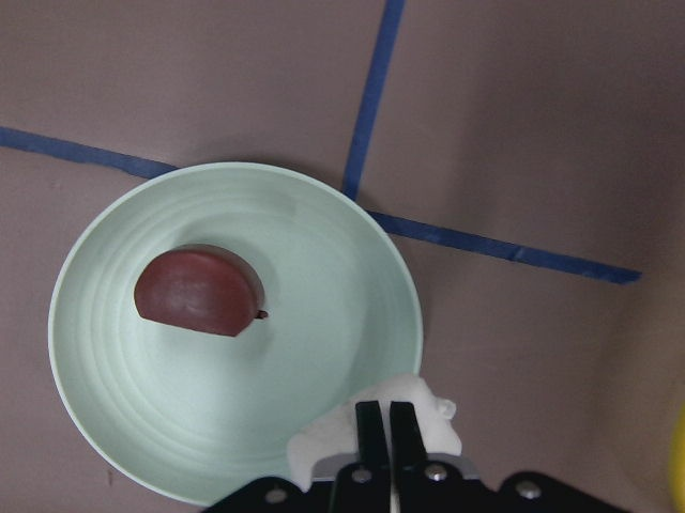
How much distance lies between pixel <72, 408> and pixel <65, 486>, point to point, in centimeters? 10.1 cm
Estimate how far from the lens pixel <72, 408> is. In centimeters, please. 27.5 cm
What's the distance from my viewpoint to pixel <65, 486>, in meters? 0.335 m
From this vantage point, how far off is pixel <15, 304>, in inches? 11.9 in
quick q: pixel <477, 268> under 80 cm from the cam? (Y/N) Y
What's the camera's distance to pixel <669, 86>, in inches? 12.4 in
